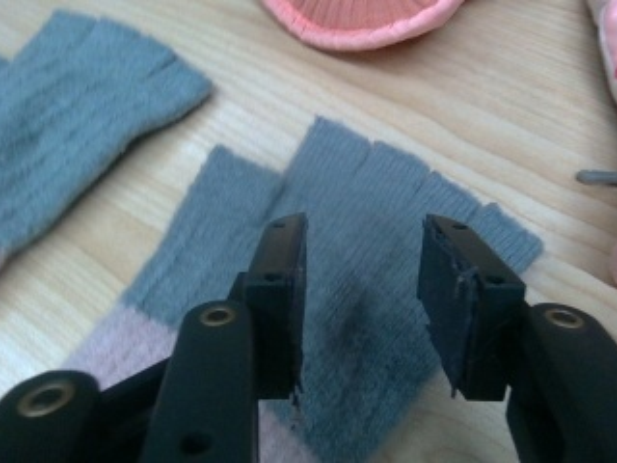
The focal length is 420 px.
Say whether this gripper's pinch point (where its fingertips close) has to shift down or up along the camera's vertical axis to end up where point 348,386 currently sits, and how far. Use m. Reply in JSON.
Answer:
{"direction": "down", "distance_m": 0.041}

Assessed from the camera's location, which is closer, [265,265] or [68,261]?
[265,265]

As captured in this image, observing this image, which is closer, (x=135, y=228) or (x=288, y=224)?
(x=288, y=224)

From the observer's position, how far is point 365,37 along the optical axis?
0.173 meters

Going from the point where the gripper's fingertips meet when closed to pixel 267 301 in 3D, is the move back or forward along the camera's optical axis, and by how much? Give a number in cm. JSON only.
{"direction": "back", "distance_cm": 3.9}

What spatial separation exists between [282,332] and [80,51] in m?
0.178

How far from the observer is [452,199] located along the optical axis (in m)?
0.156

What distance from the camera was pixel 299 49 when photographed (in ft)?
0.644

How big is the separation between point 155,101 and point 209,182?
0.136 feet

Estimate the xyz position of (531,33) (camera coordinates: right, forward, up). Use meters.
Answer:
(0.108, 0.197, 0.096)

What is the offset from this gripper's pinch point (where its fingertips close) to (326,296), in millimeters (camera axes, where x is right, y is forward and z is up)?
(-7, 29, -15)

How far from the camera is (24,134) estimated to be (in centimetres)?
16.4

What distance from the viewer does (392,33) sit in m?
0.165

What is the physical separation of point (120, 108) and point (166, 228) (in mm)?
54

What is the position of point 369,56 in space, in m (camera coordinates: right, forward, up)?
(0.028, 0.192, 0.081)

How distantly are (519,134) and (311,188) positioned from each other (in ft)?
0.299

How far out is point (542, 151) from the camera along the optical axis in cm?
16.7

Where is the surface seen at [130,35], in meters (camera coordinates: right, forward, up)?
(-0.080, 0.190, 0.088)

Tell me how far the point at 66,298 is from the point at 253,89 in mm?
111

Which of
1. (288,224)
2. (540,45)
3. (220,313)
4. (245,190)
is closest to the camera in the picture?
(220,313)

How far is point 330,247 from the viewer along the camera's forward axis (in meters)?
0.149

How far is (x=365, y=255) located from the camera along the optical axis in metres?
0.148

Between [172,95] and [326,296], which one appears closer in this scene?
[326,296]

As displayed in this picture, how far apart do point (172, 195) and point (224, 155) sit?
0.026m

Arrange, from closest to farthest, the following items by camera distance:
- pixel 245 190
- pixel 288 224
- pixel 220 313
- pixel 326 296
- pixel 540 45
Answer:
pixel 220 313
pixel 288 224
pixel 326 296
pixel 245 190
pixel 540 45

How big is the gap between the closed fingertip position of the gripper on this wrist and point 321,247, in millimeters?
38

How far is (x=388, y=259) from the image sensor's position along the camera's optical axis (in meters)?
0.147
